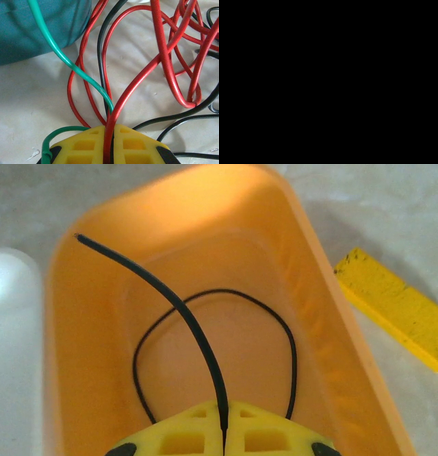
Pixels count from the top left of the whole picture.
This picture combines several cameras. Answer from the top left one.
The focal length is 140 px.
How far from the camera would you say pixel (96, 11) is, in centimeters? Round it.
12 centimeters
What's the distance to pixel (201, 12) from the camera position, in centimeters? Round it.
15 centimeters
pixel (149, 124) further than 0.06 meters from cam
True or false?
true
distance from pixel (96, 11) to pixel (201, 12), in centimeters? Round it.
12 centimeters
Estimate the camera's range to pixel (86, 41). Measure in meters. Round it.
0.13 meters
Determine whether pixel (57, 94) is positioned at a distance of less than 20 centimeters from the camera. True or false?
true
